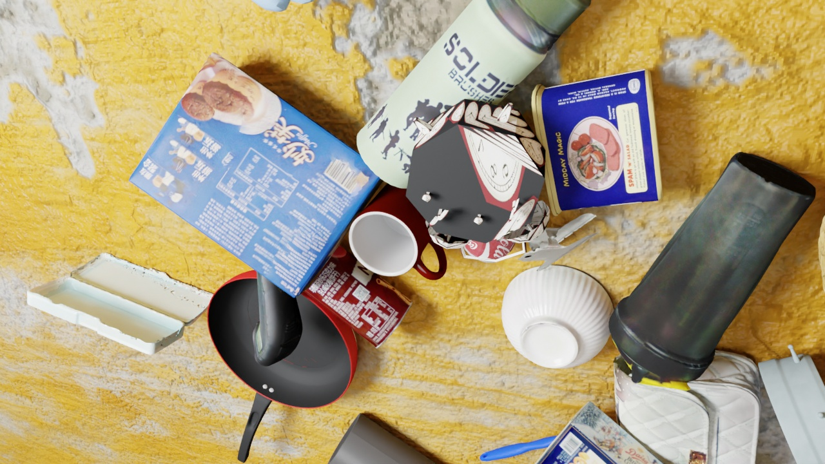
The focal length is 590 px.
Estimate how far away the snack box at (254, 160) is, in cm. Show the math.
Edges: (171, 114), (342, 235)
Real span ≈ 21.5 cm
Span in pixels = √((342 − 171)² + (235 − 114)²) = 209 px
Distance = focal length × real span ÷ span in pixels = 590 × 21.5 ÷ 209 = 60.7 cm
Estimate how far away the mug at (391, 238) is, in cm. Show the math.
Edges: (350, 247), (442, 247)
Real span ≈ 9.5 cm
Span in pixels = 442 − 350 = 92 px
Distance = focal length × real span ÷ span in pixels = 590 × 9.5 ÷ 92 = 60.9 cm
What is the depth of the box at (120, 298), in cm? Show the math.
Edges: (35, 287), (171, 344)
Real span ≈ 19.5 cm
Span in pixels = √((171 − 35)² + (344 − 287)²) = 147 px
Distance = focal length × real span ÷ span in pixels = 590 × 19.5 ÷ 147 = 78.3 cm
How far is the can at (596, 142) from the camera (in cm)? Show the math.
Edges: (589, 80), (606, 206)
Real span ≈ 11.0 cm
Span in pixels = √((606 − 589)² + (206 − 80)²) = 127 px
Distance = focal length × real span ÷ span in pixels = 590 × 11.0 ÷ 127 = 51.1 cm
